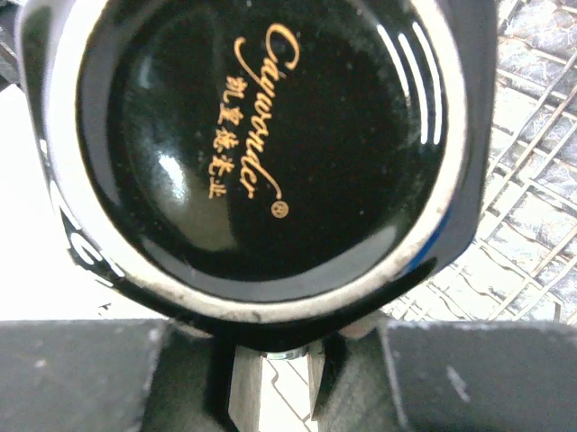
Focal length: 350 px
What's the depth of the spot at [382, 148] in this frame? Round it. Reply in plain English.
The depth is 7 cm.

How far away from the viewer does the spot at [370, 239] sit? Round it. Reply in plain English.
7 cm, roughly.

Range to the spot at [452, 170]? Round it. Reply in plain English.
Estimated at 7 cm.

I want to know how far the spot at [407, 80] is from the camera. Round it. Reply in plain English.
Maybe 6 cm.

